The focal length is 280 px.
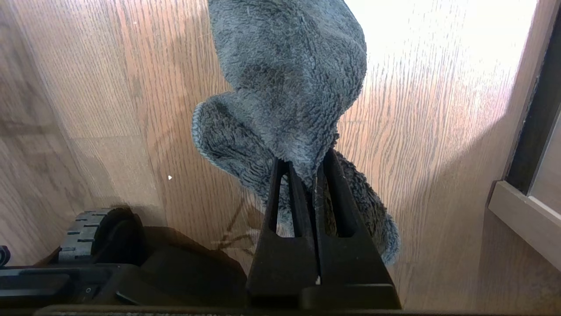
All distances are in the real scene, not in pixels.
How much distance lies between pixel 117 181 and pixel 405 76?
53.6 centimetres

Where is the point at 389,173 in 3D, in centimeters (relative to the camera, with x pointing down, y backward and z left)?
(1.8, -50.5, -19.3)

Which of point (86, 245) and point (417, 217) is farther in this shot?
point (417, 217)

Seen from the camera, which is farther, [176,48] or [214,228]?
[214,228]

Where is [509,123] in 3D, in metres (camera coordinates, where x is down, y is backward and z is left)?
(-0.069, -0.464, -0.382)

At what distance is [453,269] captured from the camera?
59.5 centimetres

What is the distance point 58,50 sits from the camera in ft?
1.392

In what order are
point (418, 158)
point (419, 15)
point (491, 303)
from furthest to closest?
point (491, 303) > point (418, 158) > point (419, 15)

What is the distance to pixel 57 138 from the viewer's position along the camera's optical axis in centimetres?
48.8

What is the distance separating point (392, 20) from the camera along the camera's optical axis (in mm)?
396

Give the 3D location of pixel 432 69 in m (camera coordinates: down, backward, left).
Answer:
(-0.145, -0.426, -0.231)

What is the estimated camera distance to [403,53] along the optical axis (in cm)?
41.5

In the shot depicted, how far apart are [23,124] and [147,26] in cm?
29.4

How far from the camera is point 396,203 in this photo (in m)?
0.533

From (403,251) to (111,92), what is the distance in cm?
62.6

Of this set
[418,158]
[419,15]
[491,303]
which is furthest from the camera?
[491,303]

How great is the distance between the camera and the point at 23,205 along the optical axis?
54.7cm

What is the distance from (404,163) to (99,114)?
532 mm

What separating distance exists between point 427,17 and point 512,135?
25.8 centimetres

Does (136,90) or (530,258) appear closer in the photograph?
(136,90)

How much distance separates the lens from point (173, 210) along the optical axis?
549 millimetres

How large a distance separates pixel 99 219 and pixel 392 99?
51.9cm

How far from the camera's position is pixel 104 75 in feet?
1.441
